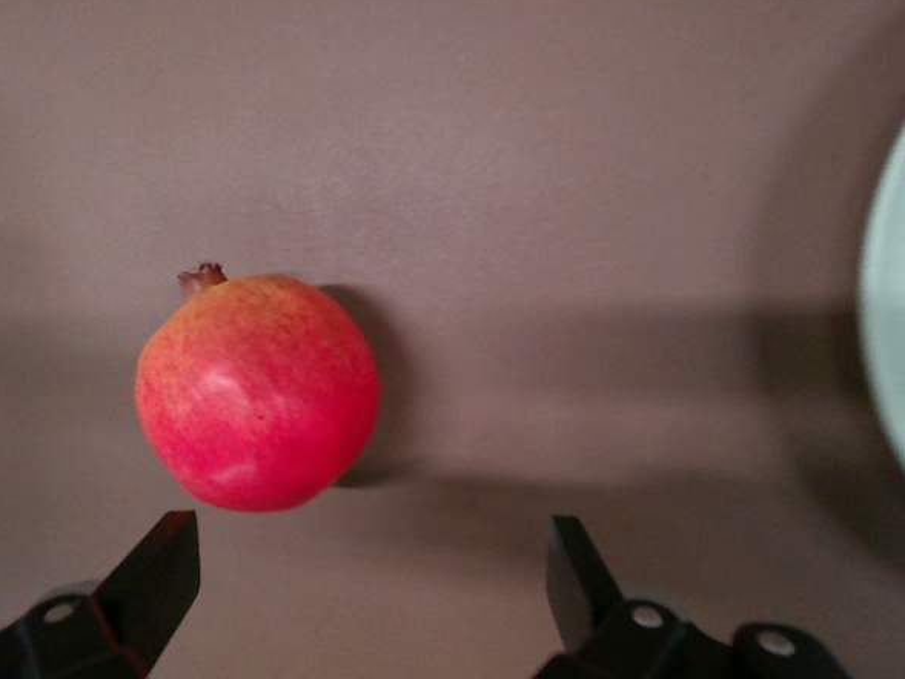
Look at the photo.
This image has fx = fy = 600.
- How far apart are the fingertips and the green plate located at (882, 263)?
(A) 4 inches
(B) 10 inches
(C) 14 inches
(D) 7 inches
- D
- From the camera's perspective on the wrist, up or down to point at the pomegranate located at (257, 387)?
(A) up
(B) down
- A
- Where does the pomegranate located at (257, 387) sit, left or right, with respect to the gripper?
(A) right
(B) left
- B
